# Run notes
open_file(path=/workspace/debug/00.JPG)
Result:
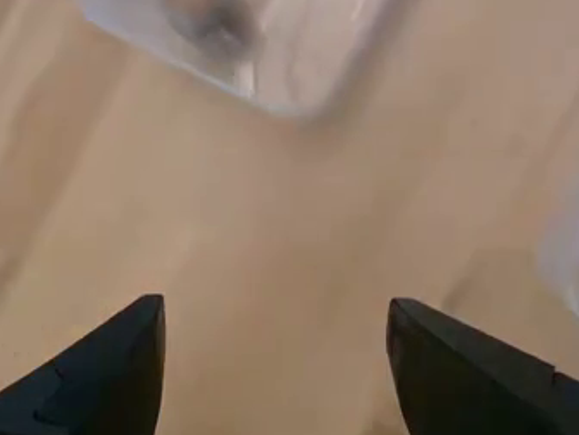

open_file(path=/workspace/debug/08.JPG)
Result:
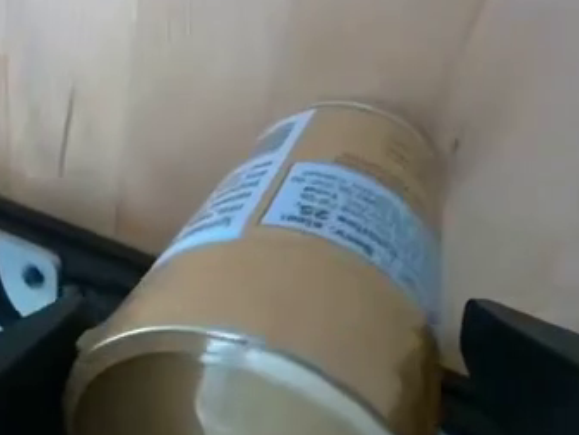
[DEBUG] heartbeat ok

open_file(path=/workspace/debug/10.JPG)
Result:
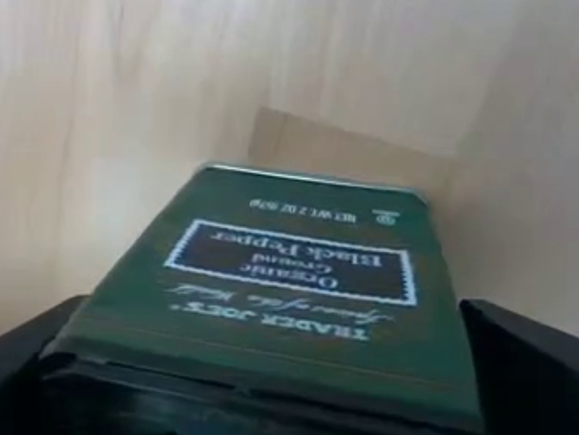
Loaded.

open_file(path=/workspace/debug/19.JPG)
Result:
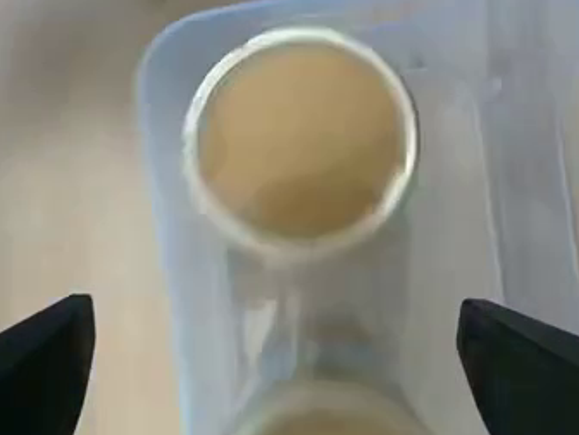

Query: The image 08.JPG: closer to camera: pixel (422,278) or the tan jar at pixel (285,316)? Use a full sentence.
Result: Of pixel (422,278) and the tan jar at pixel (285,316), nearest the camera position is the tan jar at pixel (285,316).
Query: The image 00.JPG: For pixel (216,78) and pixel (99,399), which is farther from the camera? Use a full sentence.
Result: Looking at pixel (216,78) and pixel (99,399), the one further back is pixel (216,78).
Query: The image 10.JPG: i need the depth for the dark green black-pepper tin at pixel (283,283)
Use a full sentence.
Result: The estimated depth of the dark green black-pepper tin at pixel (283,283) from the camera is 8.9 cm.
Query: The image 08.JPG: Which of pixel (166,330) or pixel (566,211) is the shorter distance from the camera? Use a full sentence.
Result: Between pixel (566,211) and pixel (166,330), the nearer to the camera turns out to be pixel (166,330).
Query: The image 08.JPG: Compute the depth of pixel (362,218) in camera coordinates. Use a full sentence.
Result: The estimated depth of pixel (362,218) from the camera is 9.6 cm.
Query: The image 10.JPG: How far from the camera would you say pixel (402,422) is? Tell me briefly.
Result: The photo places pixel (402,422) at a depth of 6.7 cm.
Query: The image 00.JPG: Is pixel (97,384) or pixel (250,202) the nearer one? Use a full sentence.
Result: Comparing how far pixel (97,384) and pixel (250,202) are from the camera, the nearer is pixel (97,384).
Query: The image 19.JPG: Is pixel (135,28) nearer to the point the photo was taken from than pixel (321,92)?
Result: nope
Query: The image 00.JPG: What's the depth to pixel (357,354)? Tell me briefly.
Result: Pixel (357,354) appears at a camera distance of 32.6 cm.
